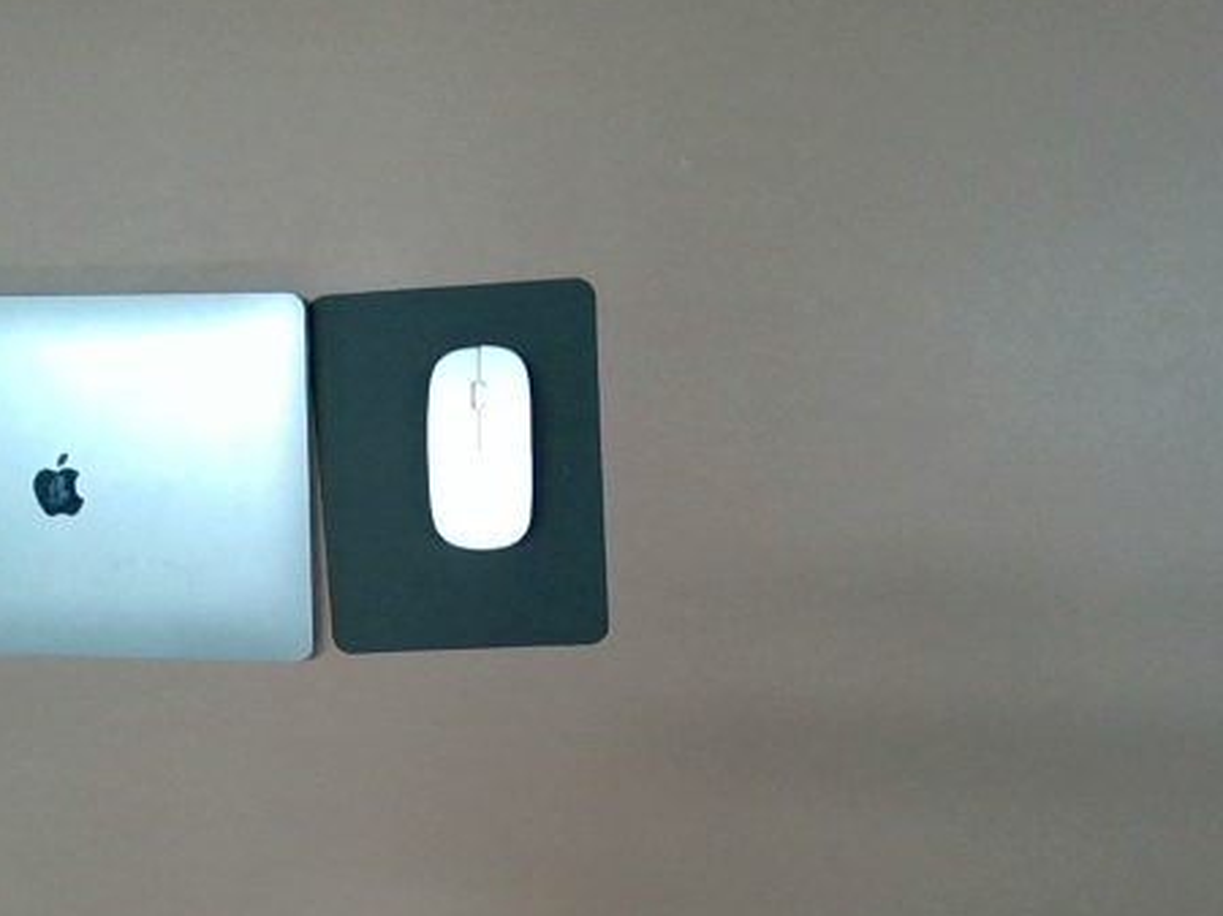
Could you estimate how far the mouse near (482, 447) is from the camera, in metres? 0.589m
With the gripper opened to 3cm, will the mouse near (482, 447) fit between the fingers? no
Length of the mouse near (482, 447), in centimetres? 11.4cm
